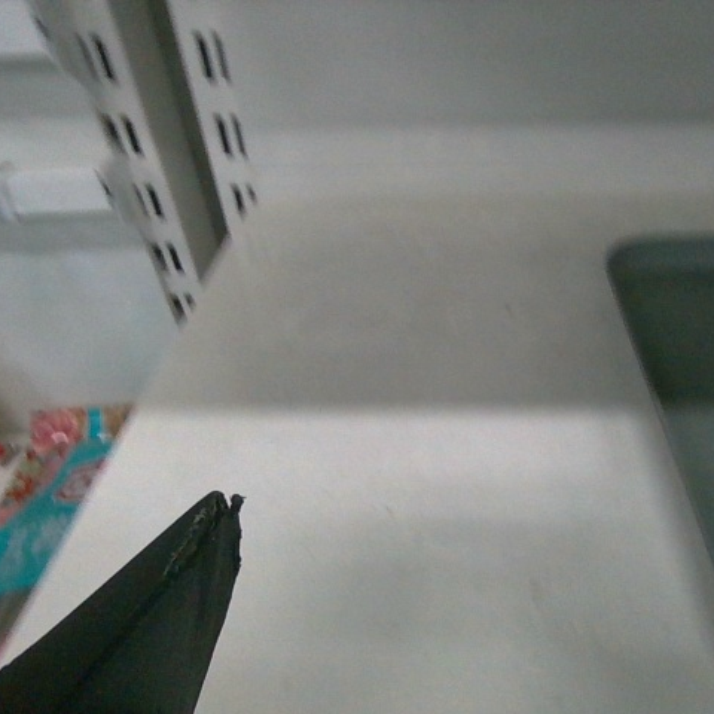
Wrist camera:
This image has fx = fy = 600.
the white shelf board @ (427, 507) forward separation from fingertips along the tool axis ... 97 mm
the white shelf board @ (427, 507) alignment move from the gripper axis ... 6 mm left / 94 mm down
